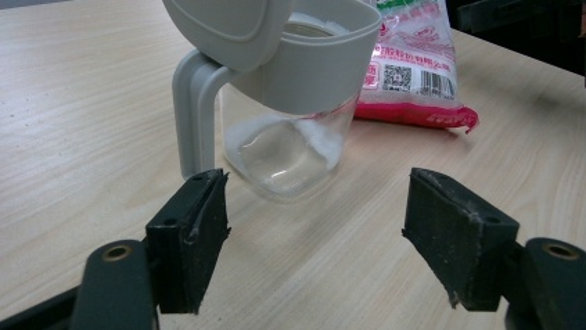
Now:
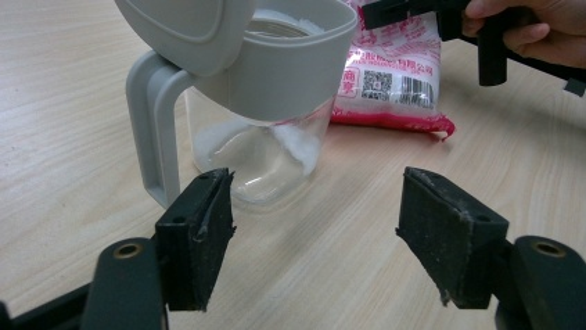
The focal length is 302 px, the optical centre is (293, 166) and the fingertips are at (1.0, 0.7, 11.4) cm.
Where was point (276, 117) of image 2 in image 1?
[305, 111]
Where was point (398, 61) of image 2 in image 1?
[417, 56]
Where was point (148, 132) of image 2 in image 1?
[190, 123]
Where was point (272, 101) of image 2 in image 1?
[301, 97]
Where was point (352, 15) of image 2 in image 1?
[377, 17]
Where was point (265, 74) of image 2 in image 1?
[296, 70]
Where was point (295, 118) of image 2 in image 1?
[322, 112]
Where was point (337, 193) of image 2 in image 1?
[359, 187]
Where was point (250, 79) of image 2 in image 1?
[282, 75]
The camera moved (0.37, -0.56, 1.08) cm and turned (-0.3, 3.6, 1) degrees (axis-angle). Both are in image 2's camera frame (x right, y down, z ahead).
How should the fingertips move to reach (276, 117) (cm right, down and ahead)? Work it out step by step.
In image 1: (305, 111)
Lens distortion: small
Without the rotation = (305, 111) rotated by (0.3, -3.6, -1) degrees = (285, 109)
Parallax in x = 285 − 276 = 9 px, too small to triangulate
Depth ≈ 13.4 cm
Right of the camera = (x − centre x) × depth ÷ focal length = (276 − 293) × 13.4 ÷ 302 = -0.8 cm
Down from the camera = (y − centre y) × depth ÷ focal length = (117 − 166) × 13.4 ÷ 302 = -2.2 cm
From the fingertips = (right, down, depth) − fingertips = (-0.8, -2.2, 13.4) − (1.0, 0.7, 11.4) = (-1.8, -2.9, 2.0) cm
Is that point where the fingertips would close? no
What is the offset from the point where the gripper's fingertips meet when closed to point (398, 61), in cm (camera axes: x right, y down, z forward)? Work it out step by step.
In image 1: (417, 56)
Lens distortion: small
Without the rotation = (417, 56) rotated by (0.3, -3.6, -1) degrees = (394, 55)
Parallax in y = 55 − 61 = -6 px, too small to triangulate
Depth ≈ 24.9 cm
Right of the camera = (x − centre x) × depth ÷ focal length = (398 − 293) × 24.9 ÷ 302 = 8.7 cm
Down from the camera = (y − centre y) × depth ÷ focal length = (61 − 166) × 24.9 ÷ 302 = -8.7 cm
From the fingertips = (right, down, depth) − fingertips = (8.7, -8.7, 24.9) − (1.0, 0.7, 11.4) = (7.7, -9.4, 13.5) cm
Is that point where the fingertips would close? no
